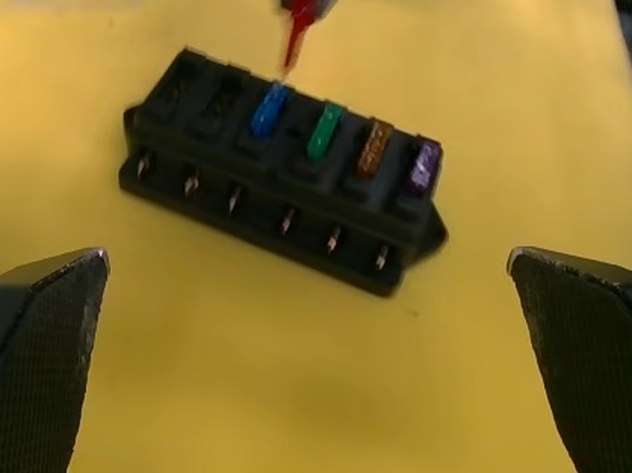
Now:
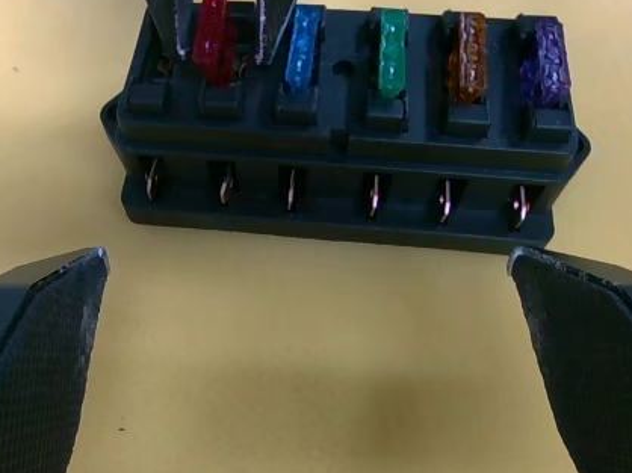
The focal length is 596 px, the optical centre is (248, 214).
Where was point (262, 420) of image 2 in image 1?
[190, 380]
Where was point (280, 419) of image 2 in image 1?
[204, 381]
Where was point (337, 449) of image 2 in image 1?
[242, 408]
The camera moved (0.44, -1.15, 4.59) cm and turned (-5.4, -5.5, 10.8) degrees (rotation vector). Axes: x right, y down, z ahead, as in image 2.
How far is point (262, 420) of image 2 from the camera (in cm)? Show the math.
In image 1: (190, 380)
Lens distortion: small
With the camera's turn undone = (190, 380) rotated by (5.4, 5.5, -10.8) degrees = (274, 323)
Shift in y = 323 - 420 = -97 px
Pixels from centre = 323 - 214 = 109 px
Depth = (focal length · move down - pixels from centre · move ahead) / shift = (596 · (-1.15) - 109 · 4.59) / (-97) = (-685.4 - 500.31) / (-97) = -1185.71 / (-97) = 12.2 cm
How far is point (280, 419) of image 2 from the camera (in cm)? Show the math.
In image 1: (204, 381)
Lens distortion: small
With the camera's turn undone = (204, 381) rotated by (5.4, 5.5, -10.8) degrees = (287, 322)
Shift in y = 322 - 419 = -97 px
Pixels from centre = 322 - 214 = 108 px
Depth = (focal length · move down - pixels from centre · move ahead) / shift = (596 · (-1.15) - 108 · 4.59) / (-97) = (-685.4 - 495.72) / (-97) = -1181.12 / (-97) = 12.2 cm
